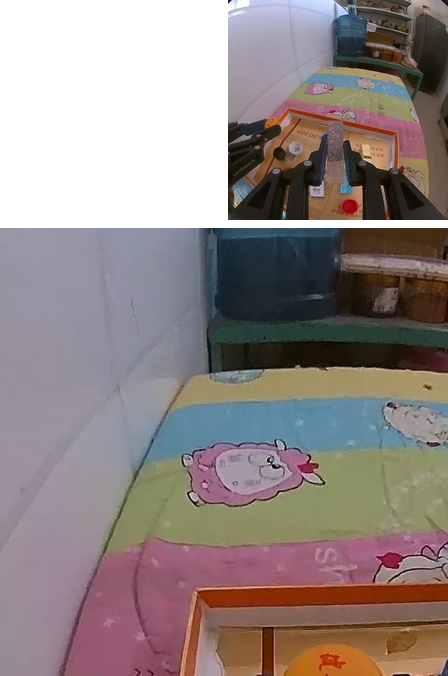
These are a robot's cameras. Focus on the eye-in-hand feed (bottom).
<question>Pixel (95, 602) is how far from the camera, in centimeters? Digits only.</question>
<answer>27.3</answer>
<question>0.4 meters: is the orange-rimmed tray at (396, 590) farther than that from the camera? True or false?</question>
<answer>False.</answer>
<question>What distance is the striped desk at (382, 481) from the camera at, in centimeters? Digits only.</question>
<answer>35.2</answer>
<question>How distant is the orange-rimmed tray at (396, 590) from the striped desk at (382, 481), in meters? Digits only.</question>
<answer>0.157</answer>
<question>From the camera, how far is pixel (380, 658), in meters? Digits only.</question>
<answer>0.201</answer>
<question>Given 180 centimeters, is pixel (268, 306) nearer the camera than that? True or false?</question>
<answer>True.</answer>
